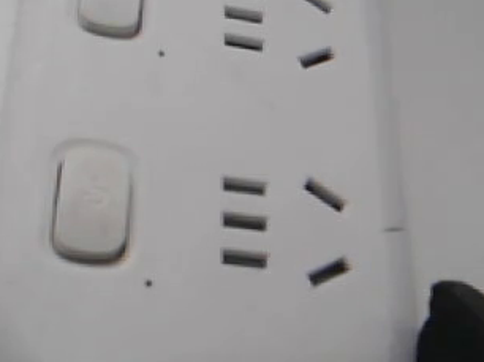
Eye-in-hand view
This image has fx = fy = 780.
[request] What does the end switch at <92, 203> measure across?
[reply] 12 mm.
[request] Give the true size of the end switch at <92, 203> along its longest axis.
[reply] 20 mm.
[request] Give the 3D distance separating the end switch at <92, 203> and the power strip at <195, 342>.
[reply] 27 mm.
